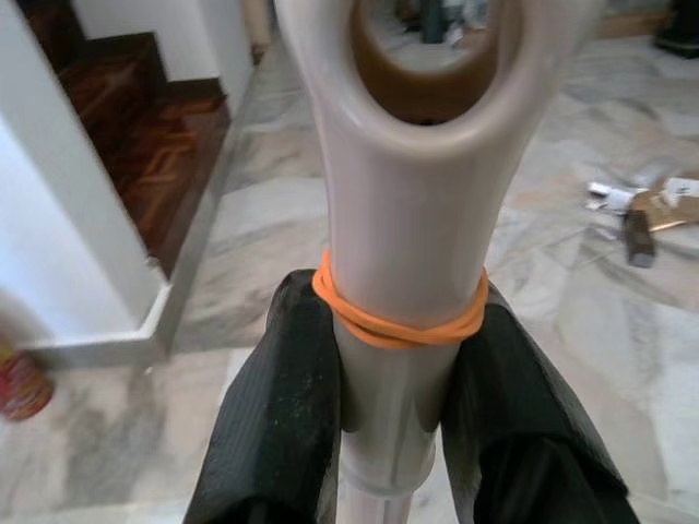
What's the camera depth reading for the surface at (23, 193), in cm? About 71.7 cm.
What's the camera depth reading for the surface at (34, 149), in cm? About 66.5 cm.
What's the camera depth reading for the surface at (472, 348), in cm? About 7.3 cm.
What's the camera depth reading for the surface at (20, 275), in cm? About 83.2 cm.
What's the camera depth reading for the surface at (625, 418), in cm? About 82.8 cm.
What's the camera depth reading for the surface at (353, 471), in cm? About 9.4 cm.
What's the z-distance of the surface at (351, 71) from the camera, in cm? About 7.2 cm.
How far apart, point to point, are the surface at (472, 348) and the surface at (625, 418), in cm? About 94.2 cm.
